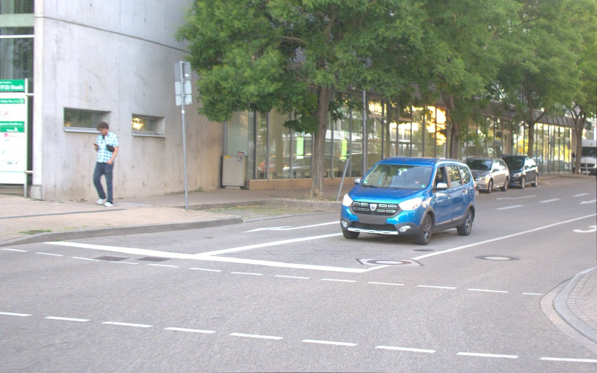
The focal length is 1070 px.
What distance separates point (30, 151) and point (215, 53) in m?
5.65

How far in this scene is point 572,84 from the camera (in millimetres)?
39176

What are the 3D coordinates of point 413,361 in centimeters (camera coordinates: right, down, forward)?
(97, 148, 886)

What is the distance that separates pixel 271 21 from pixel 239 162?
7947 mm

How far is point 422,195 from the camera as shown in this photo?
2079 cm

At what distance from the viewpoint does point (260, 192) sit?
3535 centimetres

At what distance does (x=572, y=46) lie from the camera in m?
40.4

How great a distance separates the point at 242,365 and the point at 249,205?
67.1 ft

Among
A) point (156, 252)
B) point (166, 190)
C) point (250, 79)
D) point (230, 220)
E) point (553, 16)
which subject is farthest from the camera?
point (553, 16)

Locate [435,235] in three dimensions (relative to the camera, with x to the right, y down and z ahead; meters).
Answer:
(2.68, 1.01, 20.56)

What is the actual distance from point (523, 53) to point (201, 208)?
1643 centimetres

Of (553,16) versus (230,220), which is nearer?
(230,220)

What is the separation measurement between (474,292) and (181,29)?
58.0 ft

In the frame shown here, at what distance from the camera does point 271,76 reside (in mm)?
26850

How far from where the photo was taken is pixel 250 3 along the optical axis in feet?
92.2

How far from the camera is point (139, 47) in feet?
89.9

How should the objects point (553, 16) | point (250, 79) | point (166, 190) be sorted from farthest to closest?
point (553, 16), point (166, 190), point (250, 79)

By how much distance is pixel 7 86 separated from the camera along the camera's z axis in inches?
962

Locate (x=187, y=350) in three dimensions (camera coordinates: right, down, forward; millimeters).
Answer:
(-942, 1440, 9230)

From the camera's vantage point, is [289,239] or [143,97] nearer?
[289,239]

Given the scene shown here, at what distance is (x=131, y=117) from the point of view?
89.2 feet

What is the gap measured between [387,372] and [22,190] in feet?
58.4

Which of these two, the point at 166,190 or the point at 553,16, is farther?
the point at 553,16
